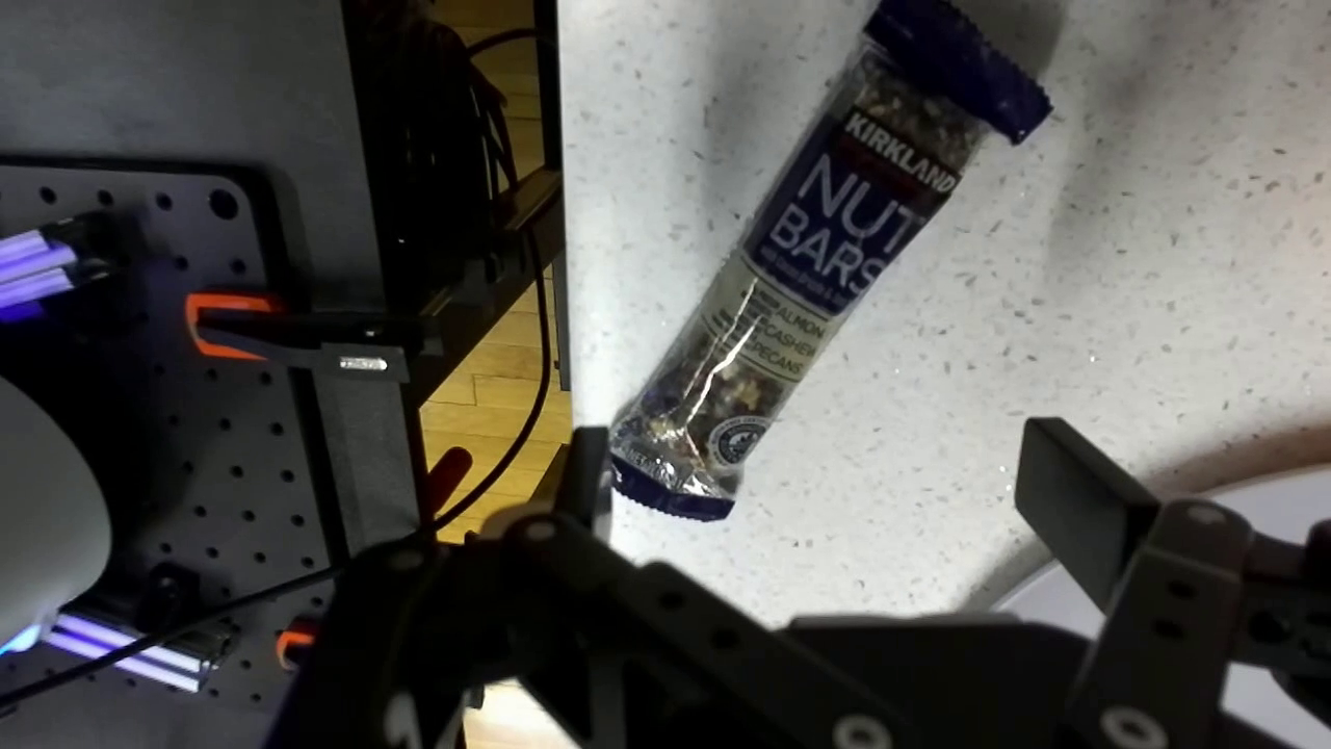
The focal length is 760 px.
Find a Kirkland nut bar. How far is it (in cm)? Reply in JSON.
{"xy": [931, 89], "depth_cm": 18.0}
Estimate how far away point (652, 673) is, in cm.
8.6
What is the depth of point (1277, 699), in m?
0.253
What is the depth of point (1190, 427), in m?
0.219
